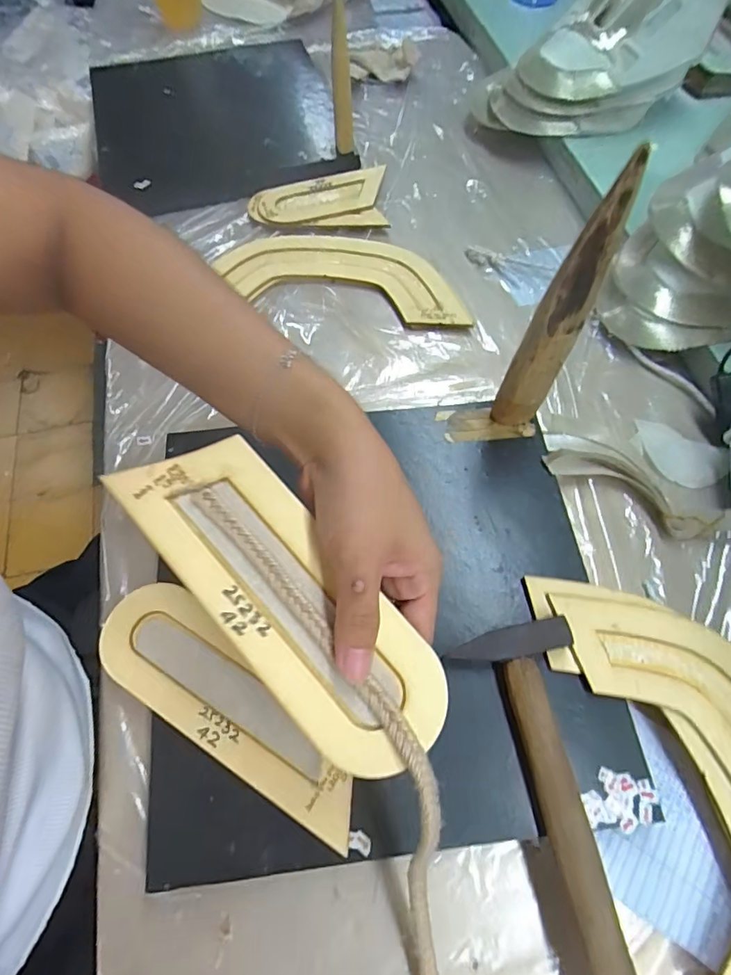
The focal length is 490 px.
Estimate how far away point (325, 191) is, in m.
0.549
